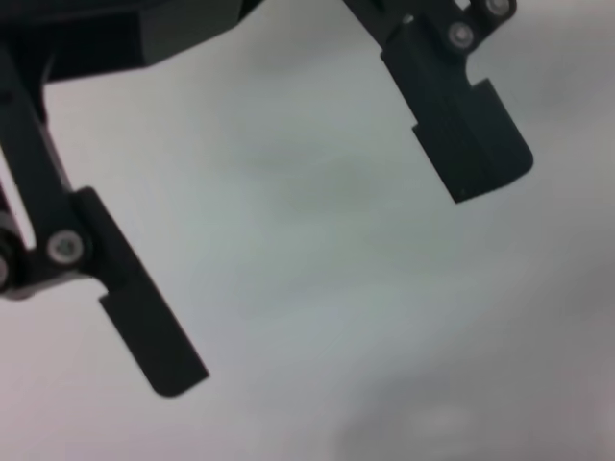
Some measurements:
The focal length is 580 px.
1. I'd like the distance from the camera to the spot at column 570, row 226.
21.2 centimetres
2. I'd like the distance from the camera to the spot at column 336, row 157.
22.7 centimetres
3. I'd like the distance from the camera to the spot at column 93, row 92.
24.4 centimetres
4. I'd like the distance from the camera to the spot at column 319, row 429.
19.2 centimetres
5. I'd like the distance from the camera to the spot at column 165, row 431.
19.5 centimetres
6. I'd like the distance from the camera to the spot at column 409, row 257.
21.1 centimetres
